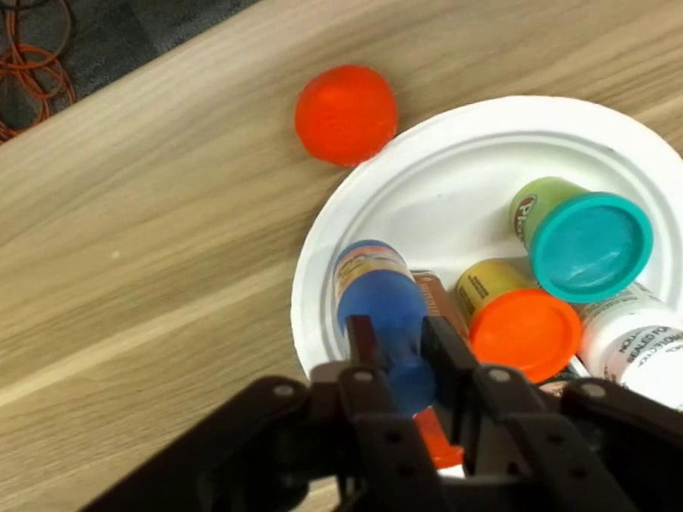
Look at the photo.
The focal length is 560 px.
[request] To push the round red-orange plushie away from the lid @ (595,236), should I put my hand on the left or right side of the round red-orange plushie, as seen from the camera?
(a) left (b) right
[reply] b
[request] From the camera's view, can you rule out the lid being to the right of the round red-orange plushie?
(a) no (b) yes
[reply] a
[request] In pixel coordinates with the origin at the top-left and y increasing downward, which has the larger y value: the lid or the round red-orange plushie?
(a) the lid (b) the round red-orange plushie
[reply] a
